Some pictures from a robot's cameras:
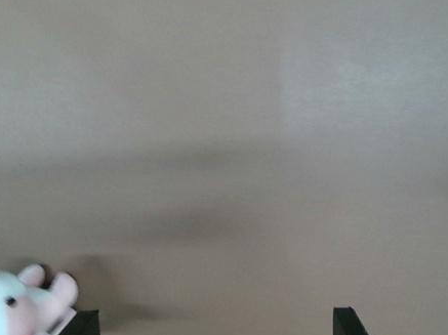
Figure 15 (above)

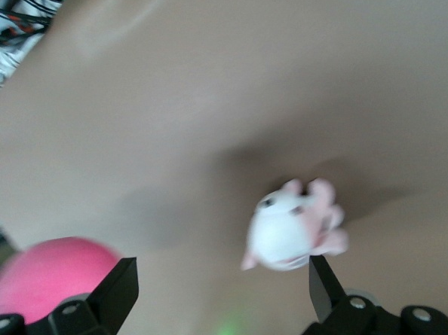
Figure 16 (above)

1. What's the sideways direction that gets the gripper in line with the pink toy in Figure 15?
left
